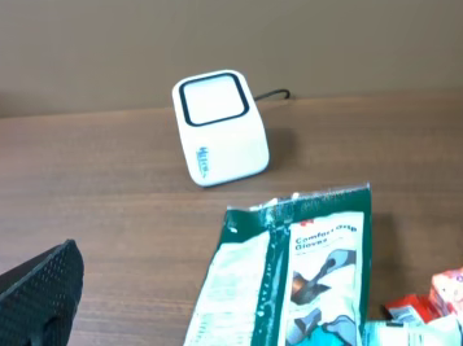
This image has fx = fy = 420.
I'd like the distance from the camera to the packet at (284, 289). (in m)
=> About 0.292 metres from the camera.
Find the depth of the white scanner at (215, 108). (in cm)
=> Roughly 47.5 centimetres.
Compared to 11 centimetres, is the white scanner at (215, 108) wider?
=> no
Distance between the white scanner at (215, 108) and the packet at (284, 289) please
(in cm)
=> Straight line: 23.7 centimetres.
